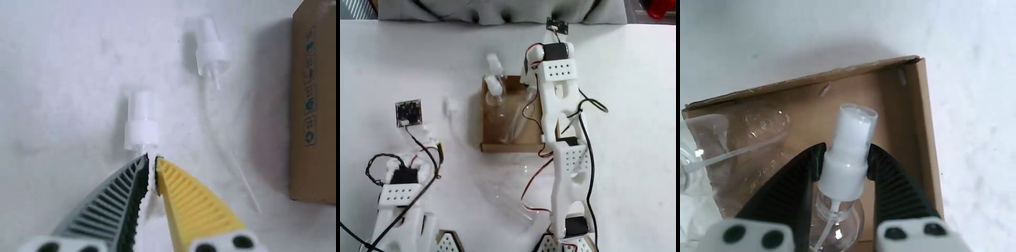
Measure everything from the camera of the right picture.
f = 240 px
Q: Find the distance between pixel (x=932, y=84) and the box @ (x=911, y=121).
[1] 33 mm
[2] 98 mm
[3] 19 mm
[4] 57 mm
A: 1
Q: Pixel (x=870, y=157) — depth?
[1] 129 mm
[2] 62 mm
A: 1
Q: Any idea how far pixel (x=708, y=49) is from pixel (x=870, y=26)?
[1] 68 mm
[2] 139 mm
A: 2
